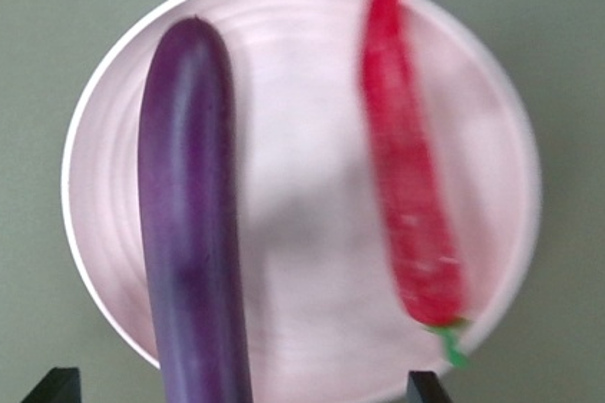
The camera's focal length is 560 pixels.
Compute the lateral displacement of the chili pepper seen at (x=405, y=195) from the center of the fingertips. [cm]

right 6.1 centimeters

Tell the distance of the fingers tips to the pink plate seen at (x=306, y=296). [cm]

approximately 10.9 centimeters

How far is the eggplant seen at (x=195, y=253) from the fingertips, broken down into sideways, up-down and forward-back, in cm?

left 2.4 centimeters, then up 2.5 centimeters, then forward 6.1 centimeters

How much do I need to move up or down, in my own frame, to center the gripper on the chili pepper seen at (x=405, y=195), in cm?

up 4.7 centimeters

